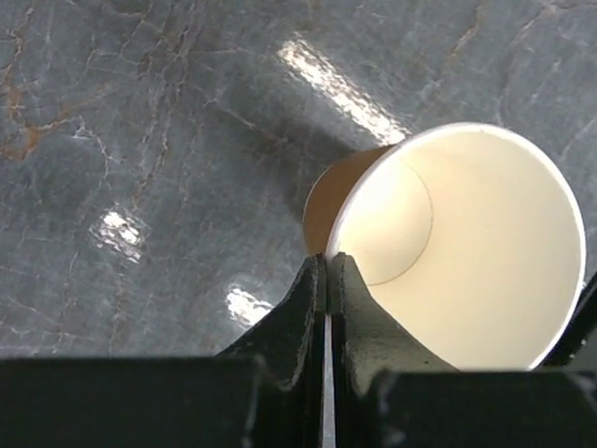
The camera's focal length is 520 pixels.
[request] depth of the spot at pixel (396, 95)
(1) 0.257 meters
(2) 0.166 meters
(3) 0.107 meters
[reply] 1
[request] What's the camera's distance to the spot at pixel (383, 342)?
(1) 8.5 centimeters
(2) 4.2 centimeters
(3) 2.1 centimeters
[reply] 1
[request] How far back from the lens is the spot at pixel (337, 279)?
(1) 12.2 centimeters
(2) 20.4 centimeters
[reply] 1
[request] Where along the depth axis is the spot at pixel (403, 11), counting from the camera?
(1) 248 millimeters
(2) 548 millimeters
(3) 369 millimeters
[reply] 1
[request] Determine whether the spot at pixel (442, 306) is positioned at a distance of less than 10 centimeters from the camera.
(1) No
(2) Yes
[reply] 1
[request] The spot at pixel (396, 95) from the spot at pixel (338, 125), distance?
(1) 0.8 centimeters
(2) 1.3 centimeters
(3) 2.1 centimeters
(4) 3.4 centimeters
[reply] 4
